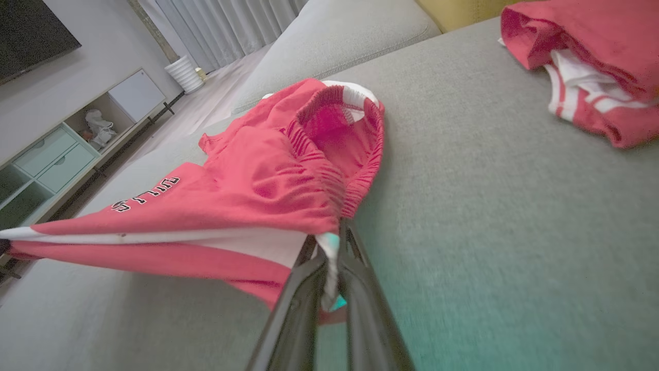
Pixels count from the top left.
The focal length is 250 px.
[request] Estimate the camera's range to the surface at [374, 149]. Reply in plain English.
[reply] About 0.199 metres from the camera.
[request] Seen from the camera, which is farther off, the surface at [550, 225] or the surface at [377, 355]? Reply in plain English.
[reply] Probably the surface at [550, 225].
[request] Give me the difference in range between the surface at [178, 20] and the surface at [604, 337], the first being farther. Reply in plain English.
[reply] Around 3.229 metres deeper.
[request] Need depth of the surface at [190, 100] from the camera. Reply in plain English.
[reply] 2.864 metres or so.
[request] please estimate depth for the surface at [120, 145]
Reply in plain English.
[reply] The depth is 2.295 metres.
[request] If you stretched a string from the surface at [178, 20] straight to the surface at [120, 145], how long would it be? Reply in plain English.
[reply] Straight line: 2.204 metres.
